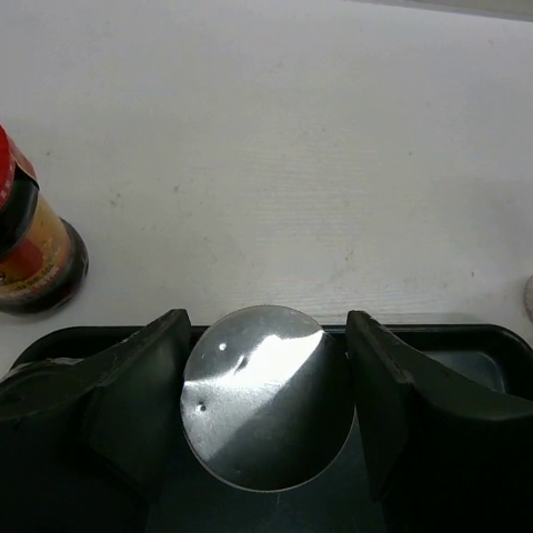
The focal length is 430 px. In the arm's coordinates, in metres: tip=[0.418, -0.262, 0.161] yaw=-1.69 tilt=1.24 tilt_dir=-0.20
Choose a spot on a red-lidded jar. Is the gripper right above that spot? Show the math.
Red-lidded jar: at (3, 244)
Spot straight below the gripper: (266, 320)
Error right in the image: about -0.104 m
Error up in the image: about 0.038 m
Image right, in the arm's axes = (cos(yaw), sin(yaw)) = (cos(-1.69), sin(-1.69)) = (-0.119, -0.993)
Image up, in the arm's axes = (-sin(yaw), cos(yaw)) = (0.993, -0.119)
Move = error right * image right + error up * image up = -0.104 * (-0.119, -0.993) + 0.038 * (0.993, -0.119) = (0.050, 0.099) m
Goal = tip + move = (0.418, -0.262) + (0.050, 0.099) = (0.468, -0.163) m
Distance to move = sqrt(0.050^2 + 0.099^2) = 0.111 m
Lined up (within 0.02 m)? 0.111 >= 0.02, so no
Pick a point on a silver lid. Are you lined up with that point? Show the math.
Silver lid: at (268, 393)
Spot straight below the gripper: (266, 320)
Error right in the image: about 0.000 m
Error up in the image: about -0.024 m
Image right, in the arm's axes = (cos(yaw), sin(yaw)) = (cos(-1.69), sin(-1.69)) = (-0.119, -0.993)
Image up, in the arm's axes = (-sin(yaw), cos(yaw)) = (0.993, -0.119)
Move = error right * image right + error up * image up = 0.000 * (-0.119, -0.993) + (-0.024) * (0.993, -0.119) = (-0.024, 0.003) m
Goal = tip + move = (0.418, -0.262) + (-0.024, 0.003) = (0.394, -0.259) m
Distance to move = sqrt((-0.024)^2 + 0.003^2) = 0.024 m
Lined up (within 0.02 m)? 0.024 >= 0.02, so no
